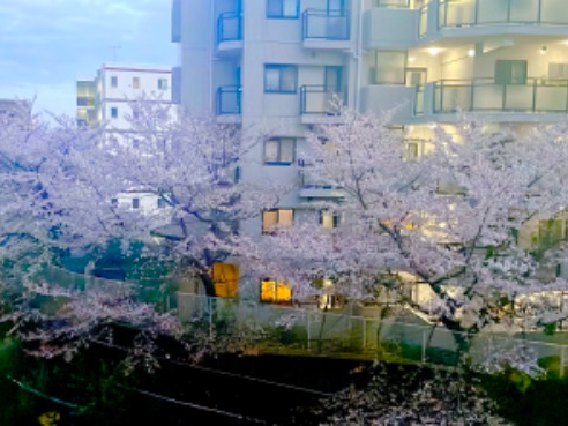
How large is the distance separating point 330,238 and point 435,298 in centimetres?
198

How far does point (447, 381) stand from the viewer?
10.5 m

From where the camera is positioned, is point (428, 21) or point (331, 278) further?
point (428, 21)

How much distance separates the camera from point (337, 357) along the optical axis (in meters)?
11.4

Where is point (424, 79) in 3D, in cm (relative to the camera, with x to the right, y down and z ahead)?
(334, -320, 1678)

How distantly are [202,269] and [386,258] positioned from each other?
3.84 meters

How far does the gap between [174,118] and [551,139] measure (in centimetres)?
735

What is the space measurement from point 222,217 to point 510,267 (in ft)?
17.8

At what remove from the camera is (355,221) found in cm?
1165

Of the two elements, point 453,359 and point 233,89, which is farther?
point 233,89

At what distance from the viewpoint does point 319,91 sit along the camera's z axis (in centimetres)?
1631

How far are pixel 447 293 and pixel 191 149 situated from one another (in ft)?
18.1

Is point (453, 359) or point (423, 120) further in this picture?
point (423, 120)

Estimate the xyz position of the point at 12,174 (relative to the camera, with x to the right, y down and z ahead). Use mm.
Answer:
(-5810, -815, 14473)

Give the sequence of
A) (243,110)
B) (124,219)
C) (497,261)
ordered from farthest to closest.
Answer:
(243,110) → (124,219) → (497,261)

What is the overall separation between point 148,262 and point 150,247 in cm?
56

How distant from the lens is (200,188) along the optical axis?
497 inches

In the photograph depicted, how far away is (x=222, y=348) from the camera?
38.9ft

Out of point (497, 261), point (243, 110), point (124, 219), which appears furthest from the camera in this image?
point (243, 110)

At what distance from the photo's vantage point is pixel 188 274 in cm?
1307

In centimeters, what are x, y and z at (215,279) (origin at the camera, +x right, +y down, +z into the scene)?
(-145, 141, 1453)

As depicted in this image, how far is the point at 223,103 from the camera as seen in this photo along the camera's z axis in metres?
17.1

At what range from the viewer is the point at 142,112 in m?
13.9
